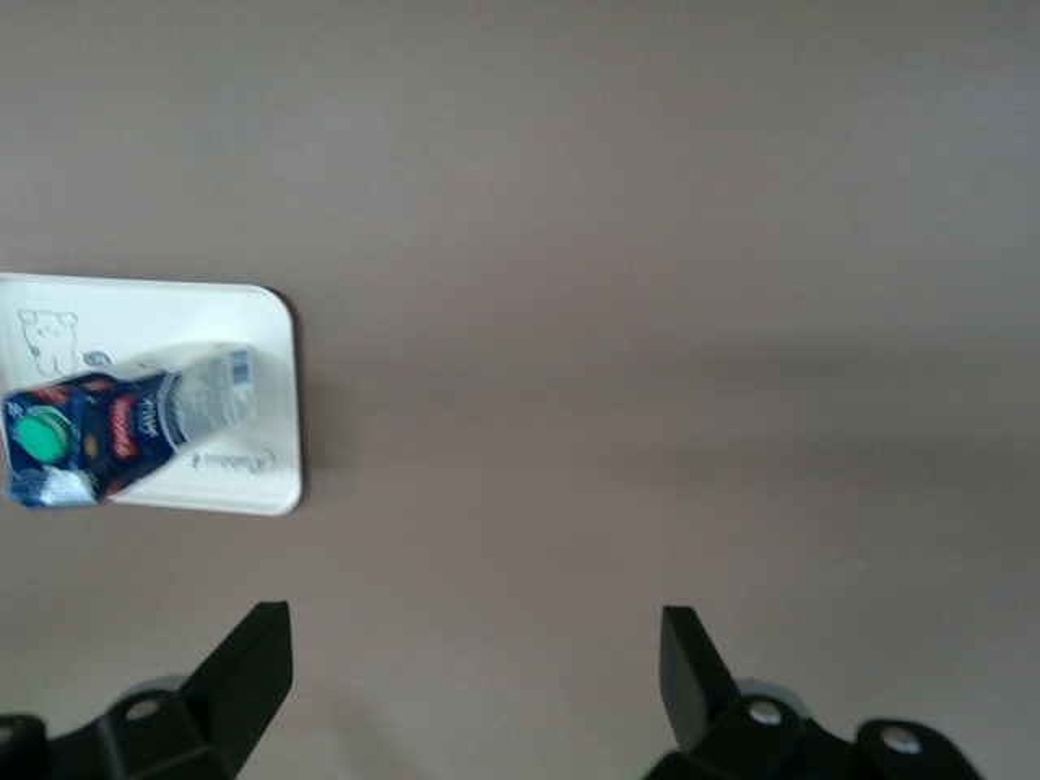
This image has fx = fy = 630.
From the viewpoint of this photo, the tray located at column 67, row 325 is 23 in away.
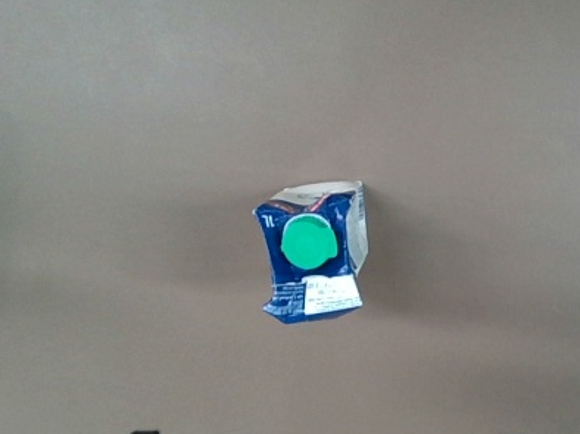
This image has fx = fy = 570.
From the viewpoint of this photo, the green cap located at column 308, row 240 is 14 in away.
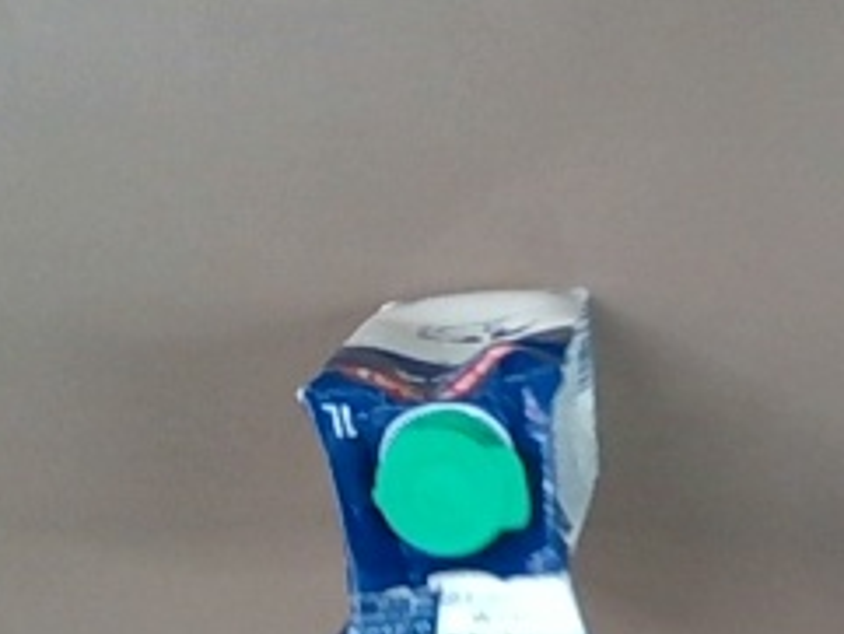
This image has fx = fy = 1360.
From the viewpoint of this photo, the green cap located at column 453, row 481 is 12 in away.
